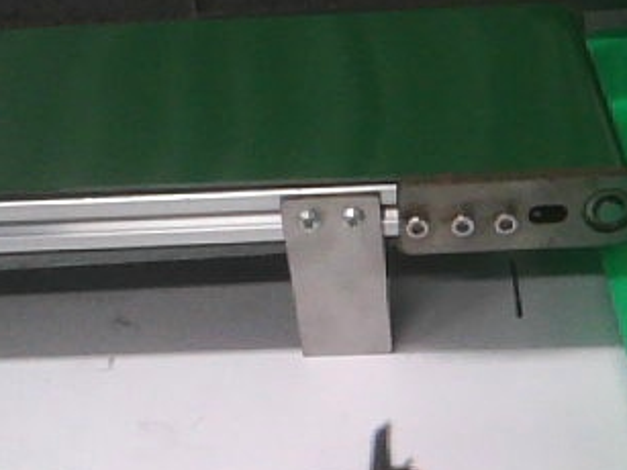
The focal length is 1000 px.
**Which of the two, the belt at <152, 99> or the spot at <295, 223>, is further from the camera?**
The belt at <152, 99> is further.

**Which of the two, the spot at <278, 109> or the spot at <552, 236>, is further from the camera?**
The spot at <278, 109> is further.

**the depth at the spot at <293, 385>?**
Close to 36 cm.

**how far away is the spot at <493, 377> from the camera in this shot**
35 cm.

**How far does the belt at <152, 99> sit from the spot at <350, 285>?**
Roughly 12 cm in a straight line.

